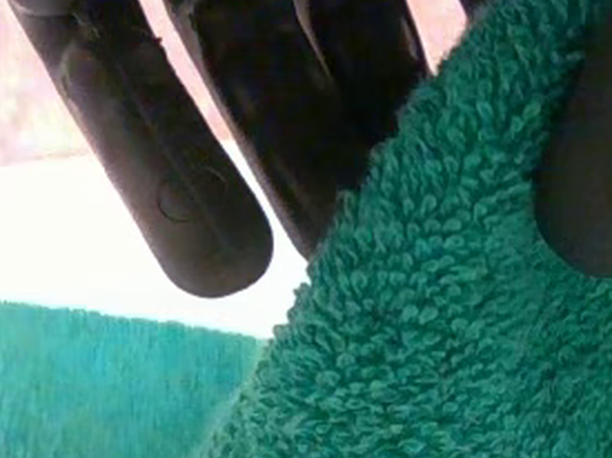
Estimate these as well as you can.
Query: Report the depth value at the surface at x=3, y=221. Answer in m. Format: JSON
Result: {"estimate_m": 0.58}
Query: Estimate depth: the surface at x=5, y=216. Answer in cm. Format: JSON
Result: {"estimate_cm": 59}
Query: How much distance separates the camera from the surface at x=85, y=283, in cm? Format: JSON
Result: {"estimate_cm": 48}
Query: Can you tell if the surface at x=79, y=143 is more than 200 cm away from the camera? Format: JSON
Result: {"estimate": false}
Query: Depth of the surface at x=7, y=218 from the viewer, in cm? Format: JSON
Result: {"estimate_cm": 58}
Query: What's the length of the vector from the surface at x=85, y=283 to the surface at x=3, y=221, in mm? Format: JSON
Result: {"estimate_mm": 128}
